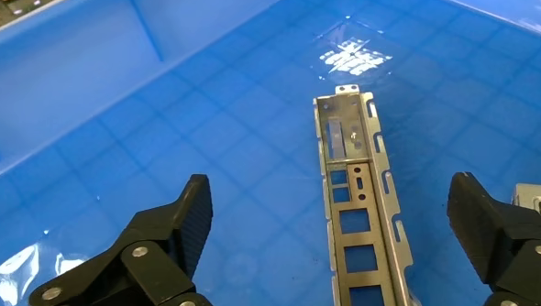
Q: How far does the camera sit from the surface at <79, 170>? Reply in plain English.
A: Relative to the camera, the surface at <79, 170> sits at a depth of 10.2 in.
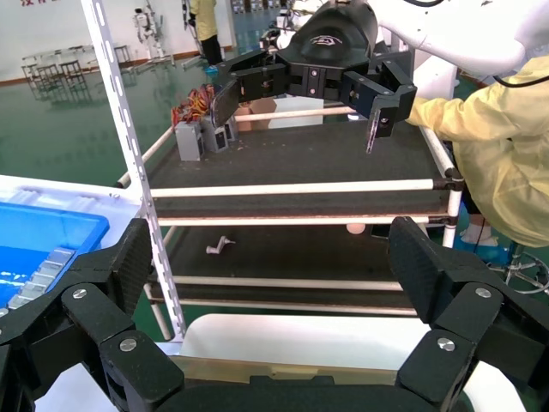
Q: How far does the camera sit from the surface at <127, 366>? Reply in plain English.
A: Relative to the camera, the surface at <127, 366> sits at a depth of 3.0 in.
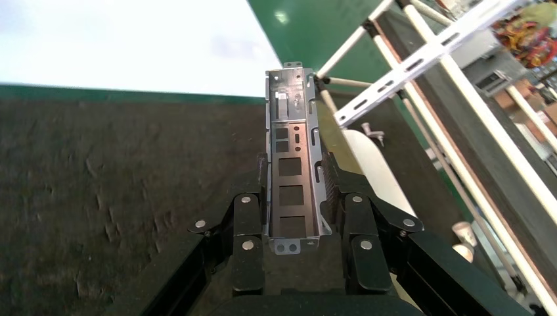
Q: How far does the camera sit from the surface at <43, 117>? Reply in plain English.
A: Relative to the camera, the surface at <43, 117> sits at a depth of 7.0 in.
